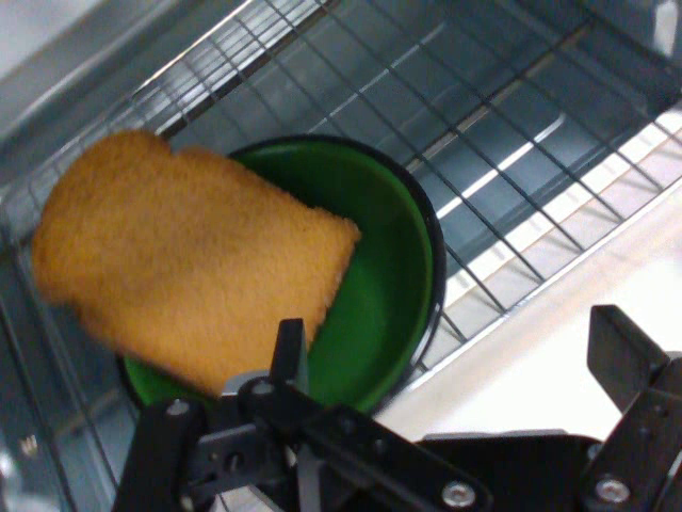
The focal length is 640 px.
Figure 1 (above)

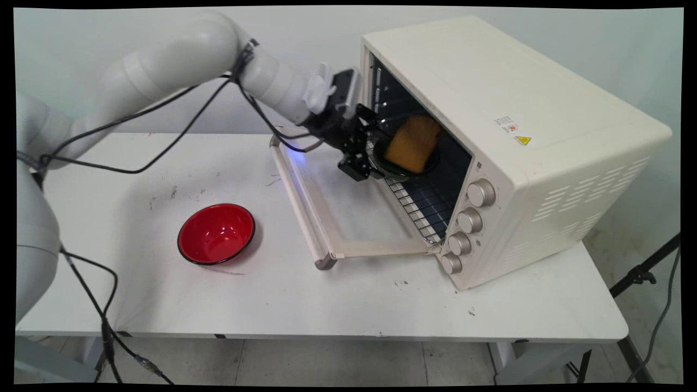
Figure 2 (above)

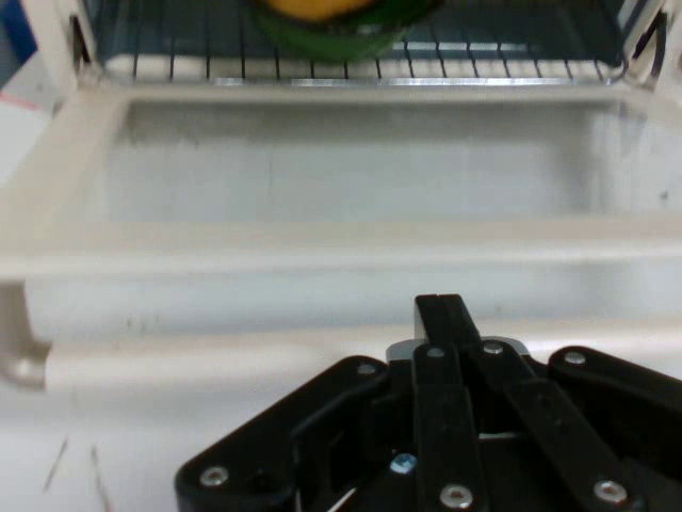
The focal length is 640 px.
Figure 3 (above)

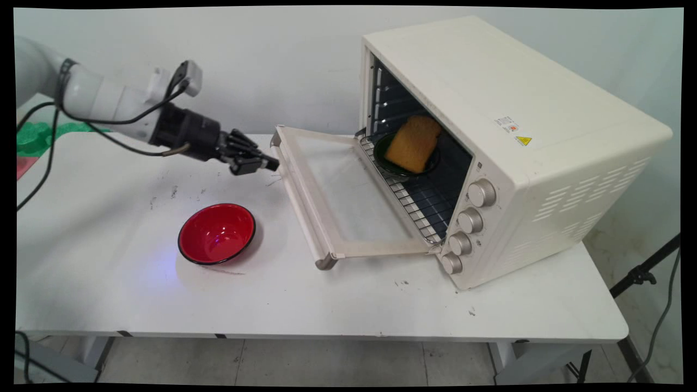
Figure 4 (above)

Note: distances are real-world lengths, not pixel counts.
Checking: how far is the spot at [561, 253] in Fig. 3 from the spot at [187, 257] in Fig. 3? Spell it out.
fifteen centimetres
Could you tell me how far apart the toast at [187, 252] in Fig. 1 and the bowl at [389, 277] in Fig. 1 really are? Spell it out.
ten centimetres
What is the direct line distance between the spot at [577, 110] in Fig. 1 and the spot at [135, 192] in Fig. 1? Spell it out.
twenty-eight centimetres
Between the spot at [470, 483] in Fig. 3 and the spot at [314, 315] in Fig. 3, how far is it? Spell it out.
thirty-two centimetres
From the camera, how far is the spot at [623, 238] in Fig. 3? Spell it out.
twenty-eight centimetres
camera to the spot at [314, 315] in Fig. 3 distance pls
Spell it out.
forty-one centimetres
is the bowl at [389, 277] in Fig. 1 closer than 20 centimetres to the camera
no
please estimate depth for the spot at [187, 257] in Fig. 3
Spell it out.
twenty-five centimetres
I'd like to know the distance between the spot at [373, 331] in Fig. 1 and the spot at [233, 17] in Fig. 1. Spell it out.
thirty-four centimetres
